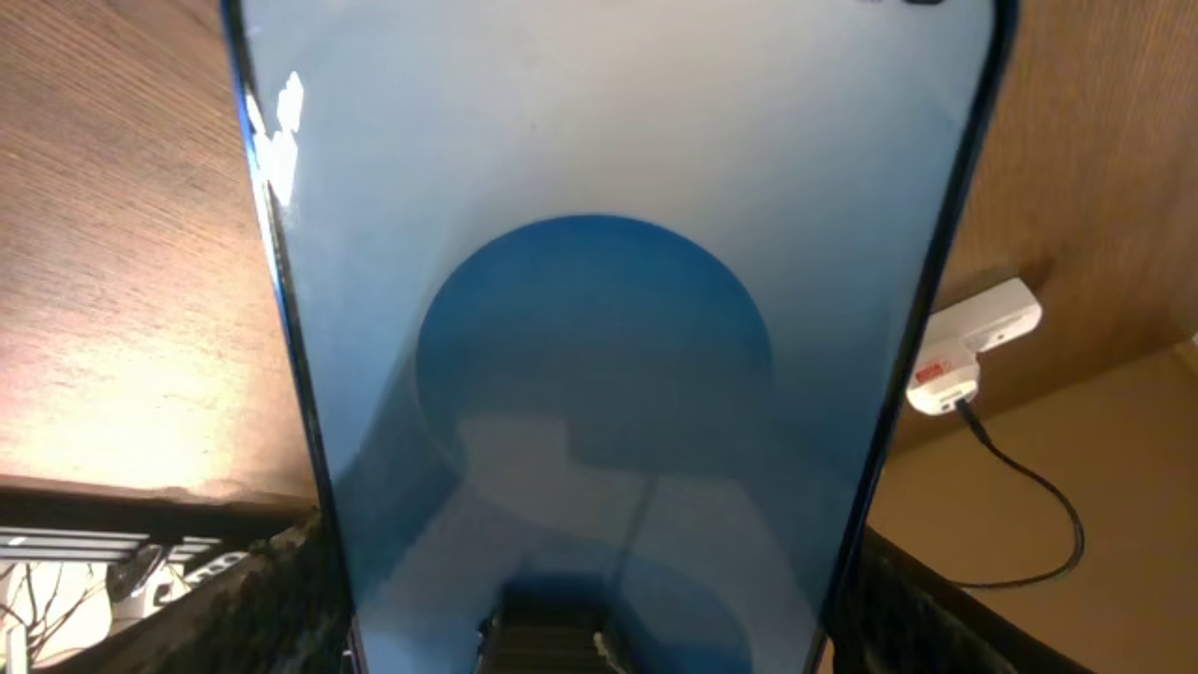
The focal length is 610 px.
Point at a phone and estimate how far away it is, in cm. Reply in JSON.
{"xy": [609, 199], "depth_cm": 6.1}
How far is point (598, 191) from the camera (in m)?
0.061
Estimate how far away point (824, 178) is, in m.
0.060
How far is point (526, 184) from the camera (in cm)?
6.1
